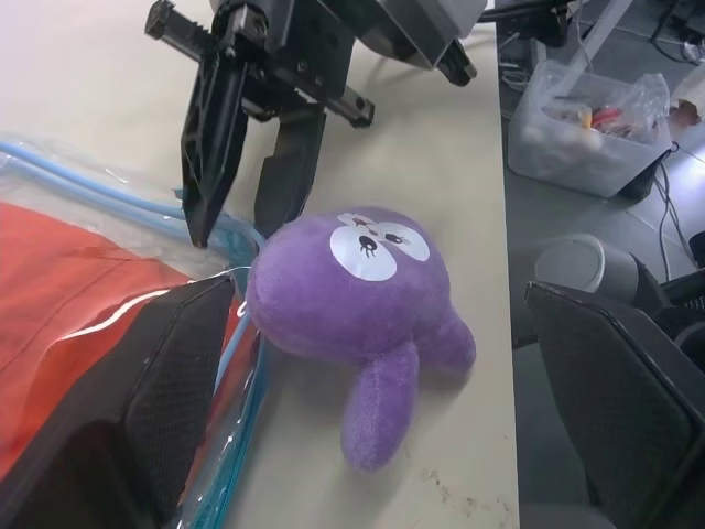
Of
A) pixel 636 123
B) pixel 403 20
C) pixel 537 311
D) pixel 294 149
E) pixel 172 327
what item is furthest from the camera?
pixel 636 123

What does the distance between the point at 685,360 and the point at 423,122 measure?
27.4 centimetres

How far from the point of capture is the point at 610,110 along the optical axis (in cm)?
110.2

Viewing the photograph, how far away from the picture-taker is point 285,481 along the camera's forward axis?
18.0cm

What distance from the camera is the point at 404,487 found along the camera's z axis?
0.610 ft

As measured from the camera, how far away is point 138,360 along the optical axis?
63 mm

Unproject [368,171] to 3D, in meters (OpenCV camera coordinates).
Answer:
(0.011, -0.062, 0.279)

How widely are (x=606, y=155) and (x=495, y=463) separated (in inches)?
42.72

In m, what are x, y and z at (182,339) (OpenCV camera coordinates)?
(-0.028, 0.012, 0.072)

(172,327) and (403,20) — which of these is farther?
(403,20)

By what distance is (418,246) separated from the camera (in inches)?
6.84

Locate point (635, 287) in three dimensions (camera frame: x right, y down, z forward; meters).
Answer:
(0.228, 0.016, 0.345)

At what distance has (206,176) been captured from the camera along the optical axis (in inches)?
6.54

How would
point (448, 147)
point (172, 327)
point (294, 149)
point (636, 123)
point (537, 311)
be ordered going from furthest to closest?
point (636, 123)
point (448, 147)
point (294, 149)
point (537, 311)
point (172, 327)

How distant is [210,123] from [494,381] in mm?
175

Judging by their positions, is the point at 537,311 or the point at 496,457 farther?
the point at 496,457

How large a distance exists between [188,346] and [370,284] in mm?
78

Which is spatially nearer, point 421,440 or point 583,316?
point 583,316

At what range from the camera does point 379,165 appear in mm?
283

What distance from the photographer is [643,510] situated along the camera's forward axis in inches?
2.53

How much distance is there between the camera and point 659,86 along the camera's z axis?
1.050 m

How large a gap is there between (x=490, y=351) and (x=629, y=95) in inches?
45.78

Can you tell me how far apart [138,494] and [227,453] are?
0.400 ft
